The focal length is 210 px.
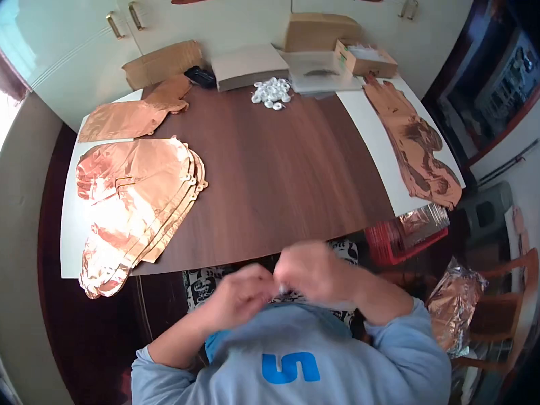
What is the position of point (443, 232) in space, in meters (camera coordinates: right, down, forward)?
(0.765, 0.138, 0.659)

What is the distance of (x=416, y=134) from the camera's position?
1.484 ft

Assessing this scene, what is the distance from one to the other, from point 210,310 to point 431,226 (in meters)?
0.884

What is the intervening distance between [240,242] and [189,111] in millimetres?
359

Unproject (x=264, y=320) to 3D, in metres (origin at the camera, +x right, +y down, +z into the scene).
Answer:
(-0.008, 0.268, 0.418)

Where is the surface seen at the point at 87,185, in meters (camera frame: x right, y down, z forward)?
(-0.482, -0.040, 0.389)

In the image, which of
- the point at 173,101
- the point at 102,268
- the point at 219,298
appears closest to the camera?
the point at 219,298

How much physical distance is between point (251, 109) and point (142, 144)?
11.21 inches

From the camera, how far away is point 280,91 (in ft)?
1.552

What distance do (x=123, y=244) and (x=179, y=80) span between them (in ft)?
1.563

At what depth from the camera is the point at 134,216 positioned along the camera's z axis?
1.204ft

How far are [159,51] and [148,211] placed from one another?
1.515 ft

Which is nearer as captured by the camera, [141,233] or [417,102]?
[141,233]

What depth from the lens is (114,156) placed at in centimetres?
42.1

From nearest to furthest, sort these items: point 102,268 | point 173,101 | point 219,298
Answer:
point 219,298, point 102,268, point 173,101

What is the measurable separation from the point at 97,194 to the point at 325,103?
62.3cm

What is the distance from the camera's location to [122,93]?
56.0 cm

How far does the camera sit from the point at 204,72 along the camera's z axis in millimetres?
494

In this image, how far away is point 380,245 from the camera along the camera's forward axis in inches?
27.49

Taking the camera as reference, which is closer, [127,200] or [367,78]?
[127,200]

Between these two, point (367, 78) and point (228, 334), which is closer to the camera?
point (228, 334)

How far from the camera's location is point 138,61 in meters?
0.417

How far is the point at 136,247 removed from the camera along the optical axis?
0.344 m
